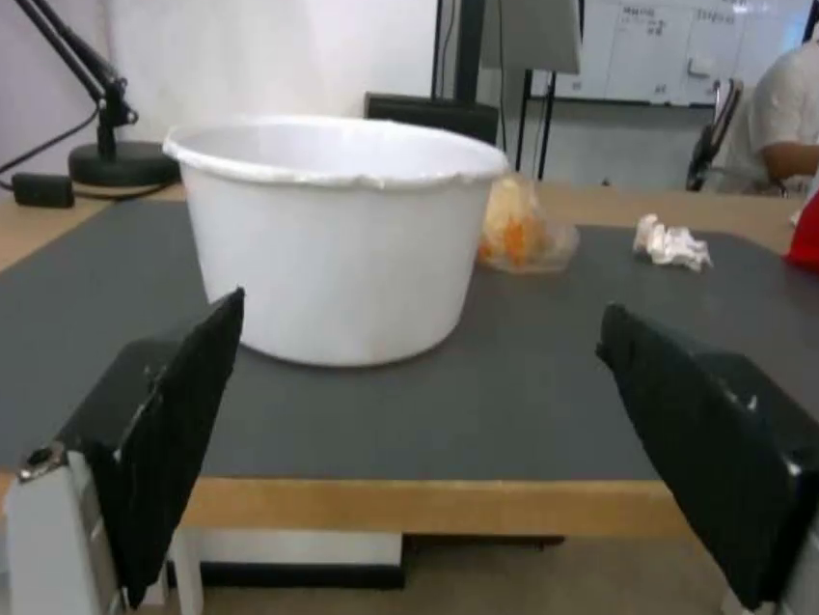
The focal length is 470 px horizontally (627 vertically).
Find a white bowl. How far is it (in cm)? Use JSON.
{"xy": [345, 222], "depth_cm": 24.0}
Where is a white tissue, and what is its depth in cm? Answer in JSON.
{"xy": [670, 246], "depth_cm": 47.5}
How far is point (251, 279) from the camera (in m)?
0.265
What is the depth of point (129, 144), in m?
0.691
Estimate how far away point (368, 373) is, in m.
0.285
